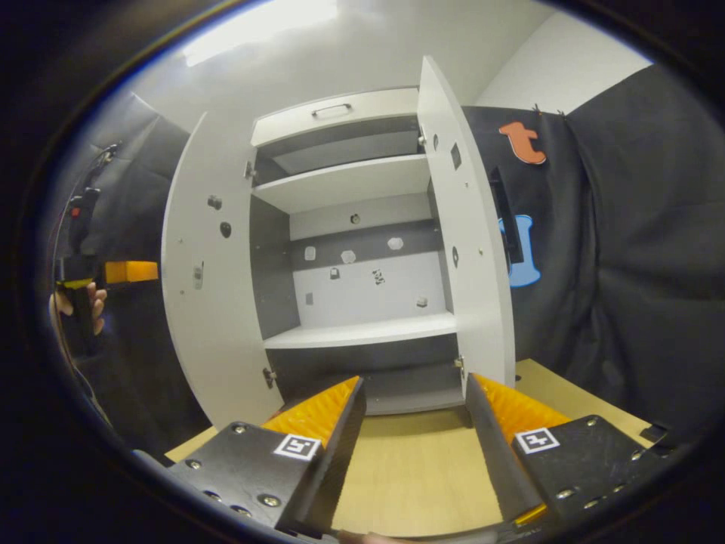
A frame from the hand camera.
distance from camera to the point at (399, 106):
45.1cm
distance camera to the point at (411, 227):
72.0cm
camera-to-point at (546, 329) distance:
44.1cm
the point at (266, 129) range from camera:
49.4cm
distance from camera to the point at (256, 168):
56.7cm
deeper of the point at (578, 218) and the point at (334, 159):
The point at (334, 159)
